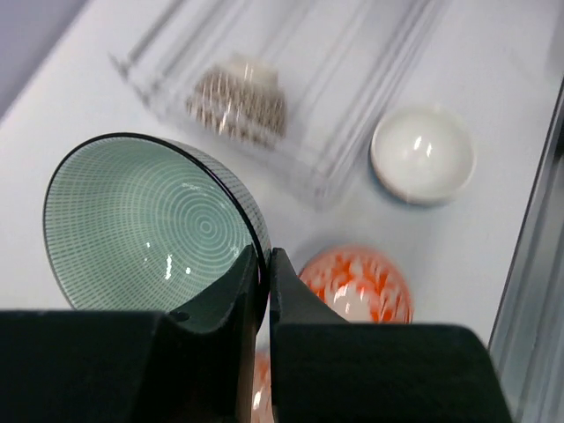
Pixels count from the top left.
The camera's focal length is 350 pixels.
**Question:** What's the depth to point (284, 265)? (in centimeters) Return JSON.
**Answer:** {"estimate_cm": 11.8}

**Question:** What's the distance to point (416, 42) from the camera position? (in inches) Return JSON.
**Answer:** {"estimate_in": 19.4}

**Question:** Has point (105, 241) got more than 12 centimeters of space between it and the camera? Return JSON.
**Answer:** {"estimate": true}

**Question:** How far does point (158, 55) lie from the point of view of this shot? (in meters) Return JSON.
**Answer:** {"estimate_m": 0.507}

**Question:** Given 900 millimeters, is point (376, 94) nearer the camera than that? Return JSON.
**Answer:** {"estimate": true}

